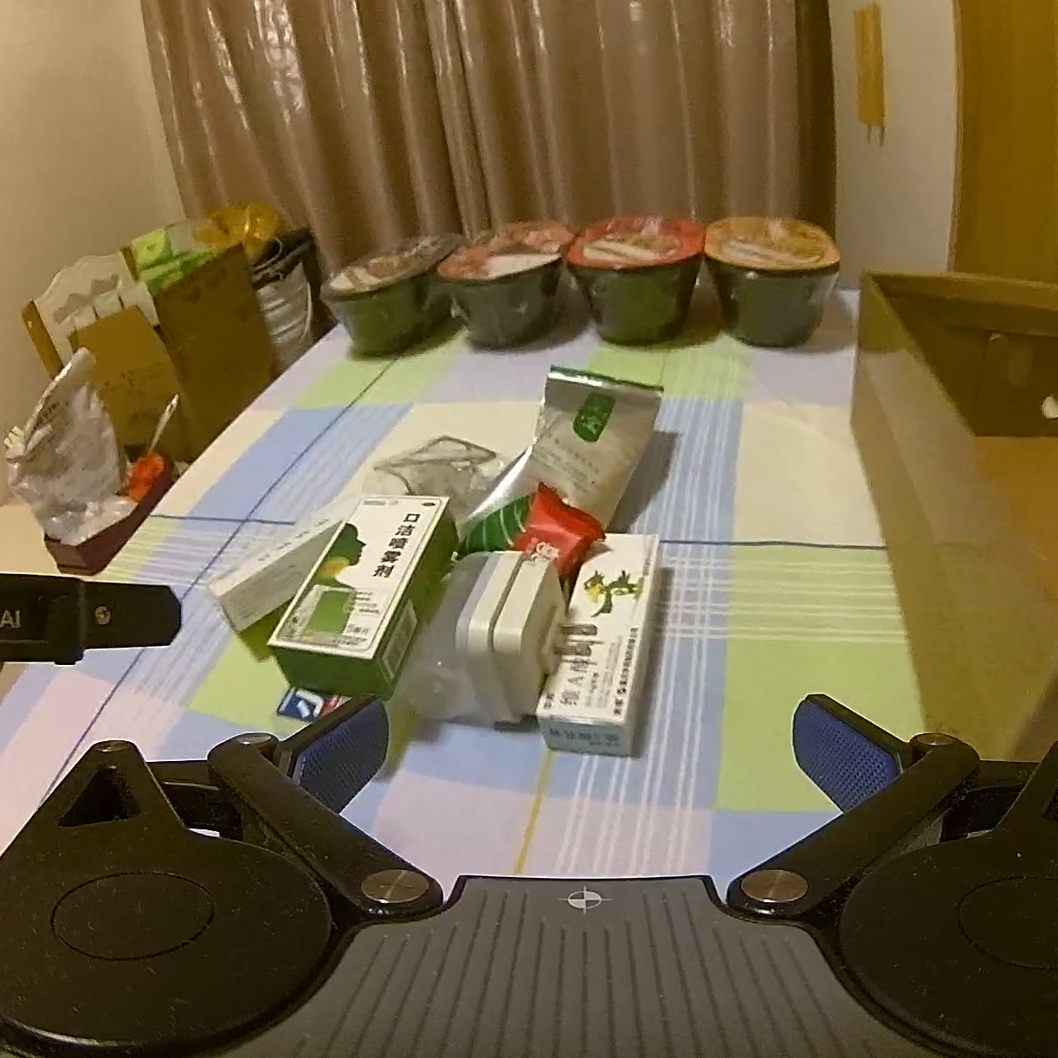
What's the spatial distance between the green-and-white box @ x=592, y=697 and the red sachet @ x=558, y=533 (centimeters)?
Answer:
~10.1 centimeters
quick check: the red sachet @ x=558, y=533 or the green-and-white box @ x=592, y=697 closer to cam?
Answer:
the green-and-white box
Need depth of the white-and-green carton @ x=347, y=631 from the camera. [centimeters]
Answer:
~27.0 centimeters
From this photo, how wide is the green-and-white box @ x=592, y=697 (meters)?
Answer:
~0.042 meters
